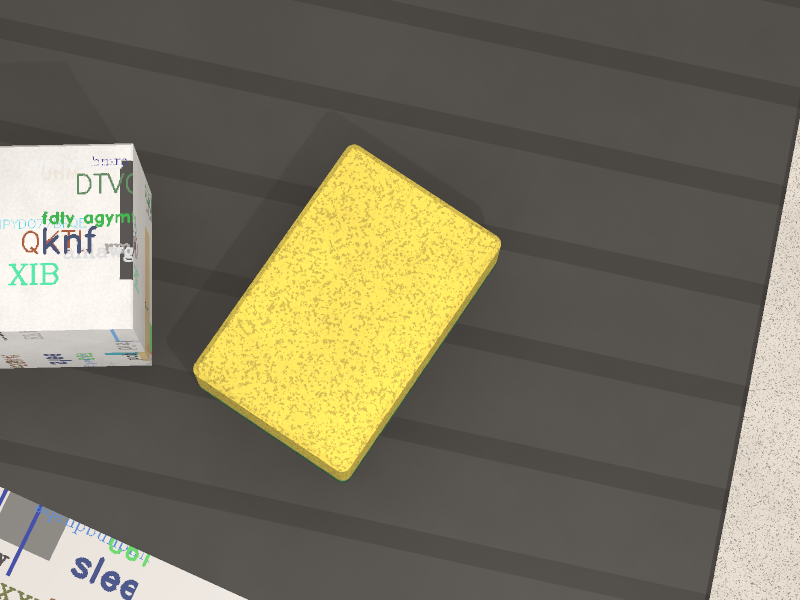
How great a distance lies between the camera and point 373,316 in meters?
0.821

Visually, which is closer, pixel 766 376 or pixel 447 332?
pixel 447 332

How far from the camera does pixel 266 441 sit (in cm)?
84.5

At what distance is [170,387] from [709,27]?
0.254 meters

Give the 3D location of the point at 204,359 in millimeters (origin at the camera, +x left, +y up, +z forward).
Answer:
(71, -22, 817)

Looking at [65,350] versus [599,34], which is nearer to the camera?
[65,350]

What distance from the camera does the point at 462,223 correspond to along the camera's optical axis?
82.9 cm

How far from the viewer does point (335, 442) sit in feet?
2.661

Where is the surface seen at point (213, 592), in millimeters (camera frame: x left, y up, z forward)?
(69, -109, 833)

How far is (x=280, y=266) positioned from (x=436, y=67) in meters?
0.111

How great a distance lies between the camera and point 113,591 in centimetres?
83.2

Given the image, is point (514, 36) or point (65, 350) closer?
point (65, 350)

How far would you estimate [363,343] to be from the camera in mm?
819

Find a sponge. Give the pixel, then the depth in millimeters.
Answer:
(347, 313), 821 millimeters

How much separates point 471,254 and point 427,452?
0.257 ft

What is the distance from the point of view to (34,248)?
0.785 m

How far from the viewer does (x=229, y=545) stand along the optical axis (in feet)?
2.746

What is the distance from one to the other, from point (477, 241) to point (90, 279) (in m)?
0.145
